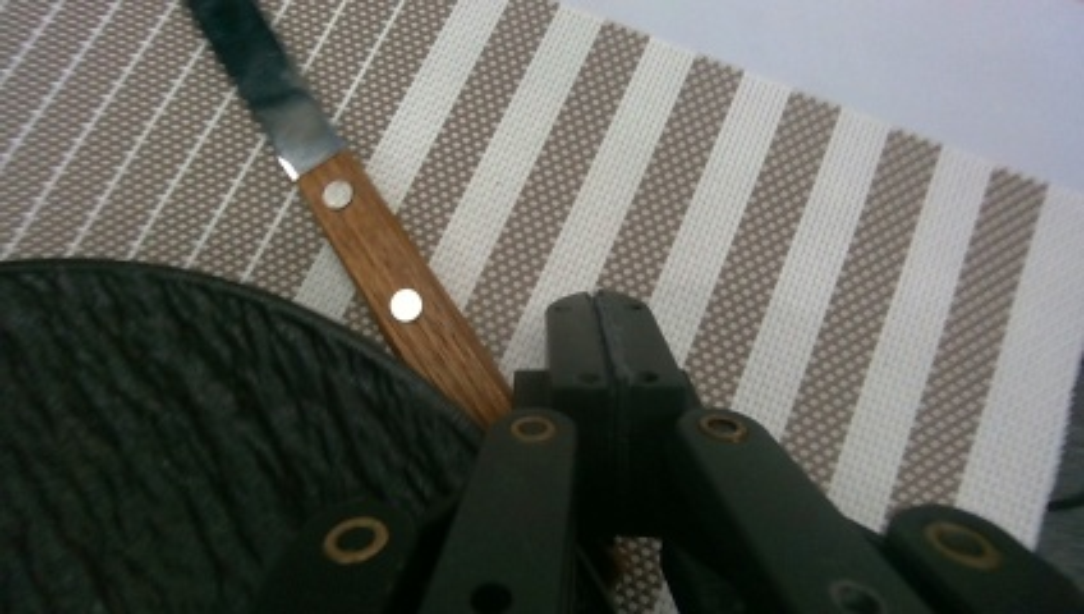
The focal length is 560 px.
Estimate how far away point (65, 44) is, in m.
0.131
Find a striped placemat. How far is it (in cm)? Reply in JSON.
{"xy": [791, 231], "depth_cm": 11.6}
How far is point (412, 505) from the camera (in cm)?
8.9
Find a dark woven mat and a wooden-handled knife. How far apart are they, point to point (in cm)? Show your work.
Dark woven mat: pixel (164, 433), depth ≈ 9.5 cm
Wooden-handled knife: pixel (384, 290), depth ≈ 10.6 cm
Offset in the image plane ≈ 4.3 cm
Depth offset = 10.6 - 9.5 = 1.1 cm
Total distance = √(offset in the image plane² + depth offset²) = √(4.3² + 1.1²) = 4.4 cm
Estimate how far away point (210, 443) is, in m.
0.095
